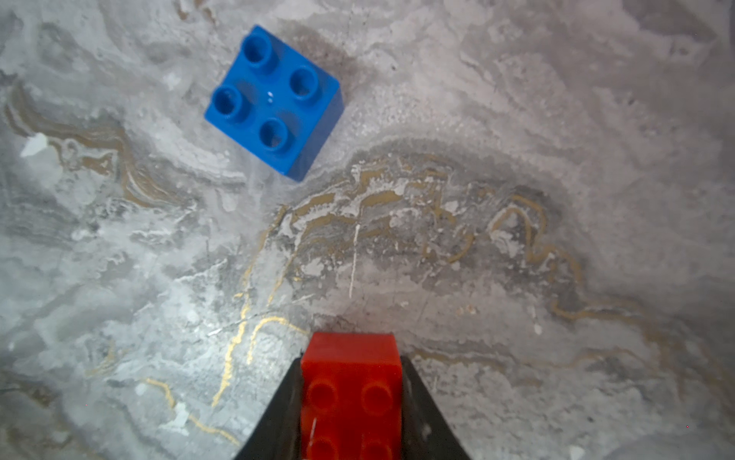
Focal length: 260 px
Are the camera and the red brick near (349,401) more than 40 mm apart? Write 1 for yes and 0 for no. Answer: 1
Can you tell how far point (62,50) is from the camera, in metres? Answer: About 0.103 m.
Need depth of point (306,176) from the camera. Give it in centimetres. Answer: About 9.9 cm.
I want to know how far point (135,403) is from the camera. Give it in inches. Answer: About 4.2 in.
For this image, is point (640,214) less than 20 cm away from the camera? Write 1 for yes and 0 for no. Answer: 1
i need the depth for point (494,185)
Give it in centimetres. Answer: About 9.5 cm.
